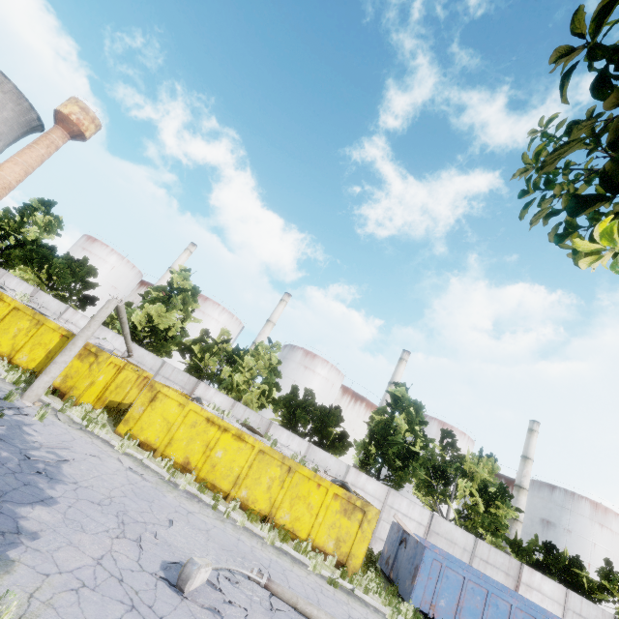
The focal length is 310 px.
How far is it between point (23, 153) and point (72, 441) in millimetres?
82852

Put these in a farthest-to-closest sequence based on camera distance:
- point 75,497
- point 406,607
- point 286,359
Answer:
point 286,359, point 406,607, point 75,497

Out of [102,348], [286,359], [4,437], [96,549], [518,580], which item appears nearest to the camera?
[96,549]

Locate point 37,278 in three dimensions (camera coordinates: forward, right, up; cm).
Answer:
(2605, -2291, 265)

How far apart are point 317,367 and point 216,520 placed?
42.6 meters

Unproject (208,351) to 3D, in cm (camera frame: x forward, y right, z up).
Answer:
(2844, -929, -387)

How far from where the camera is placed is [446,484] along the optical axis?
23.6 meters

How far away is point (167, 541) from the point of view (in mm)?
7355

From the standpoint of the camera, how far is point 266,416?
49344mm

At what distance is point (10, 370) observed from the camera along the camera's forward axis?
13367 millimetres

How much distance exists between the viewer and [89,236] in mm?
59312

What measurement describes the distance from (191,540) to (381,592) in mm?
8589

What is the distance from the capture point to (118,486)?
8.81 metres

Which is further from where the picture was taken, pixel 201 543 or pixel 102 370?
pixel 102 370

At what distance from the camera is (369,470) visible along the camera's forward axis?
74.4 feet

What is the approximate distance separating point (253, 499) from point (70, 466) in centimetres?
723

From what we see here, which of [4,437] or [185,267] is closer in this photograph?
[4,437]

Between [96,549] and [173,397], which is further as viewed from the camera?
[173,397]

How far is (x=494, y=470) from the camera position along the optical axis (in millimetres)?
23500

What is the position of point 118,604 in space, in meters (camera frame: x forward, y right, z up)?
(4.85, -2.99, -4.62)

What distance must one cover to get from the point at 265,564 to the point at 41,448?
708 centimetres

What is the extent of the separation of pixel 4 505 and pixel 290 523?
33.0ft

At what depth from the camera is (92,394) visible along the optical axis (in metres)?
14.8
